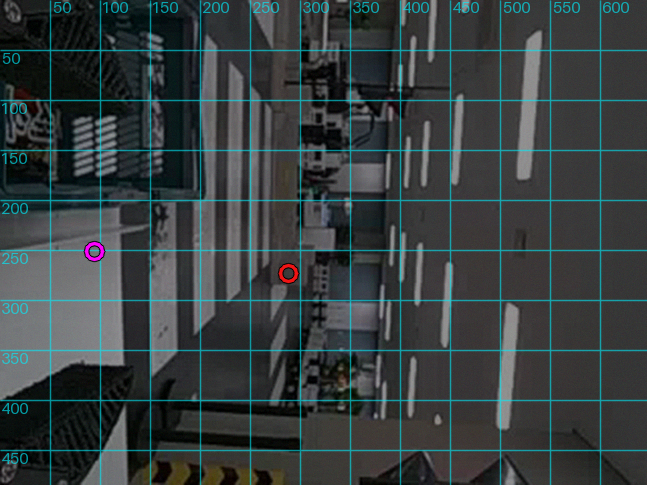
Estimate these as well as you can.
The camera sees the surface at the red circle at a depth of 6.81 m.
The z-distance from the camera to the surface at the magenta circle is 0.55 m.
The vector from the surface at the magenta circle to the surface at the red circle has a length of 6.29 m.
